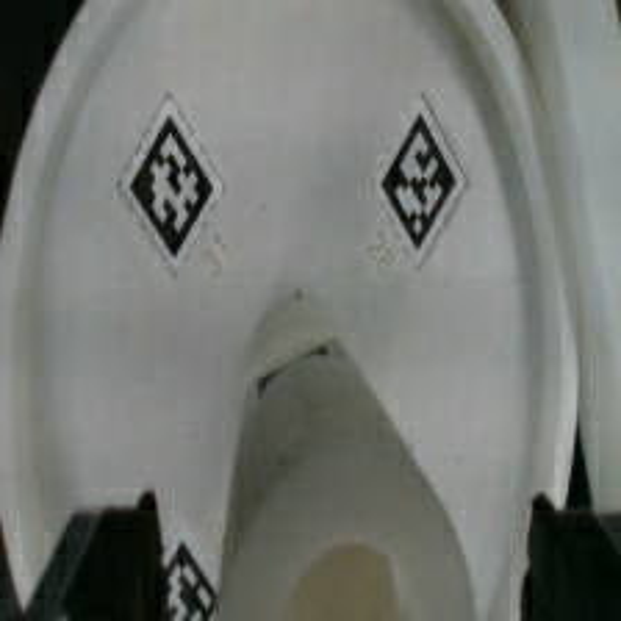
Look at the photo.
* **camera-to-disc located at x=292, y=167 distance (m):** 0.152
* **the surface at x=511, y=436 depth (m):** 0.171
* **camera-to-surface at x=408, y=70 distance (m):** 0.154
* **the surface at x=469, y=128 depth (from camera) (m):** 0.158
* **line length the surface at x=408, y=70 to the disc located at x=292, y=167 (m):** 0.045
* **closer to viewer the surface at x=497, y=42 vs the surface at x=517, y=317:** surface at x=497, y=42
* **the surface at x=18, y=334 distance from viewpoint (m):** 0.140
